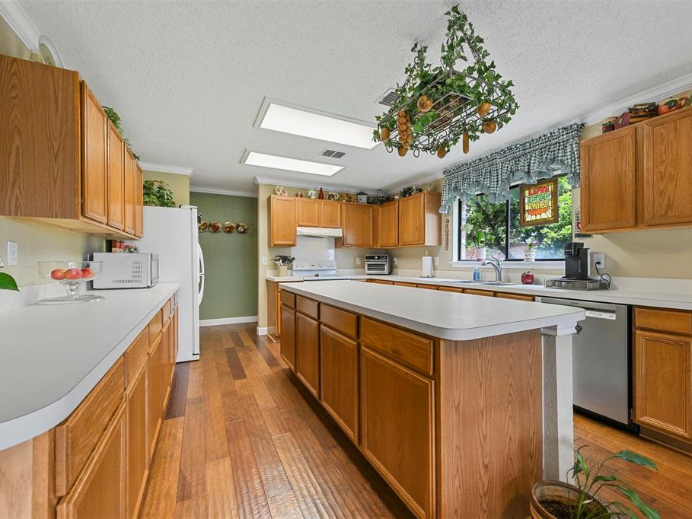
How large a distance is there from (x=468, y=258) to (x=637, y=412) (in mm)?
2560

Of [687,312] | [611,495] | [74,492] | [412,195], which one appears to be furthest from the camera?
[412,195]

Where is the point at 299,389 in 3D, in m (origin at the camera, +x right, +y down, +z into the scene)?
(-0.41, 1.15, 2.80)

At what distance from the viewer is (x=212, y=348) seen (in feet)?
13.6

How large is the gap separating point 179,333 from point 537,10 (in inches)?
160

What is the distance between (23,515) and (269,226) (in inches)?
180

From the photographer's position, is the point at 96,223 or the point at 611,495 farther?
the point at 96,223

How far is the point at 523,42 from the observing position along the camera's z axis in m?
1.87

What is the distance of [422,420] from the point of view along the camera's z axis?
3.91ft

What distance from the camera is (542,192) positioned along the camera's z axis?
10.8 ft

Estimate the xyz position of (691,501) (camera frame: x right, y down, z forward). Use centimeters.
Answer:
(166, 116, 144)

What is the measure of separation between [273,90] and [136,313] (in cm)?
185

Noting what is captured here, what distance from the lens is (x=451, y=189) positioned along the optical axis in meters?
4.23

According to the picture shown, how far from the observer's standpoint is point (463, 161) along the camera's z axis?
4062 millimetres

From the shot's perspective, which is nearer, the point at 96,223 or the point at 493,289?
the point at 96,223

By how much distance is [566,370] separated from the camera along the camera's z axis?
1.33 m

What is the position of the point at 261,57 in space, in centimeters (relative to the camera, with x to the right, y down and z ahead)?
(-54, -130, 204)

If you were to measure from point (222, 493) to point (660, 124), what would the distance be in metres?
3.51

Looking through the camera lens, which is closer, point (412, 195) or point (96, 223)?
point (96, 223)

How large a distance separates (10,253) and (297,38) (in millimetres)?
1894

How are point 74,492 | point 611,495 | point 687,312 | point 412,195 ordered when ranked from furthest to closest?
point 412,195
point 687,312
point 611,495
point 74,492

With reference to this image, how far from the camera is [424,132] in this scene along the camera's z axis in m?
1.81

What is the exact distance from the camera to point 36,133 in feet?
5.17
